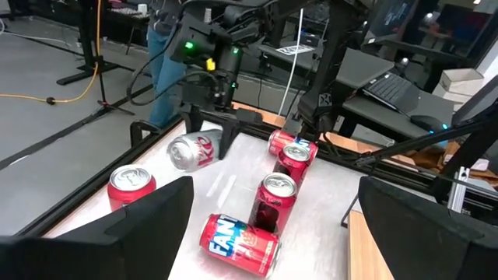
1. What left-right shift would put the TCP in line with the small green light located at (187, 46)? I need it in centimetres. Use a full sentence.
The left/right displacement of the small green light located at (187, 46) relative to the tool tip is 10.8 cm left.
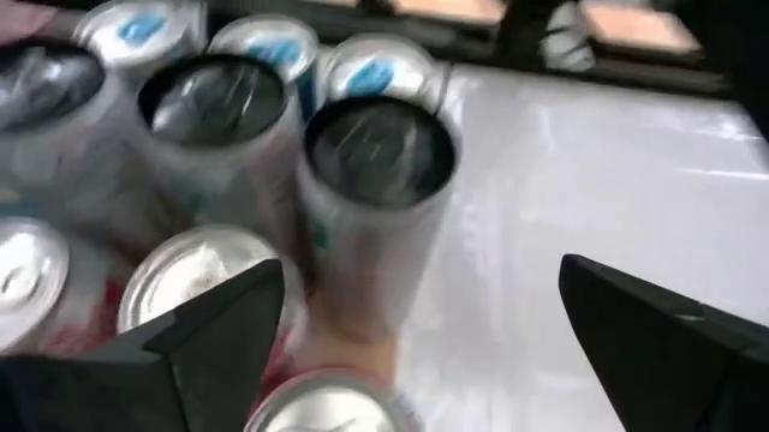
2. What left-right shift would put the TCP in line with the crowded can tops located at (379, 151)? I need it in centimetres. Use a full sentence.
The left/right displacement of the crowded can tops located at (379, 151) relative to the tool tip is 1.1 cm left.
